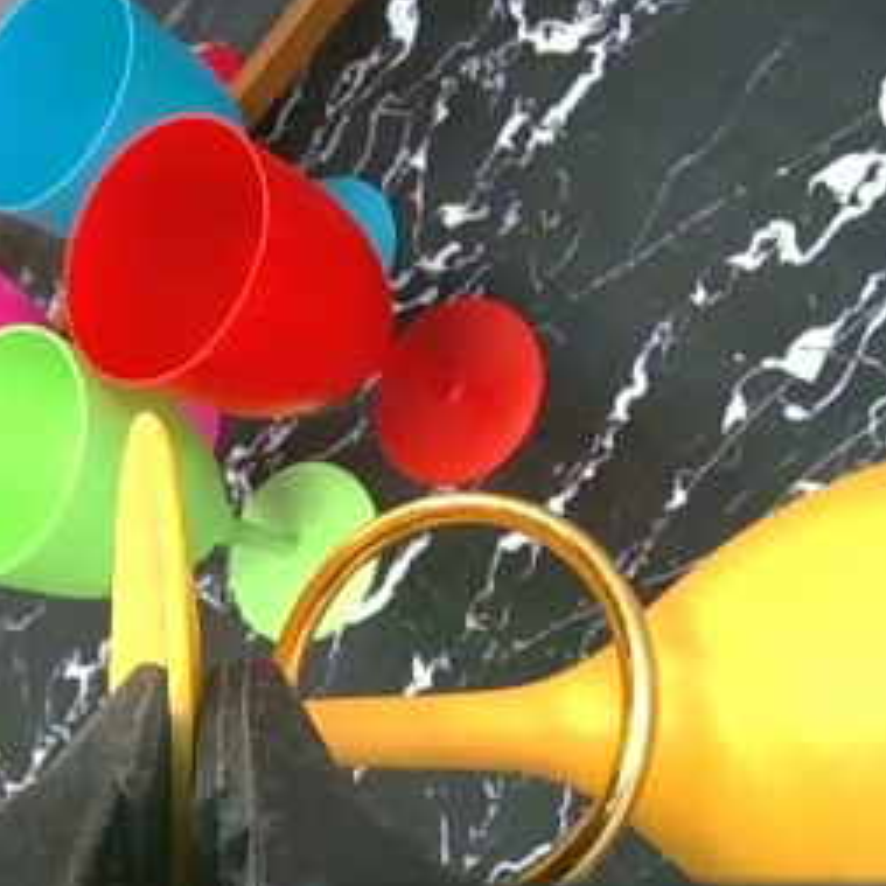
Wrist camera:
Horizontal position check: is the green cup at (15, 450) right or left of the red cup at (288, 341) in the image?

left

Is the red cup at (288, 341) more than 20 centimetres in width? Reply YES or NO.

NO

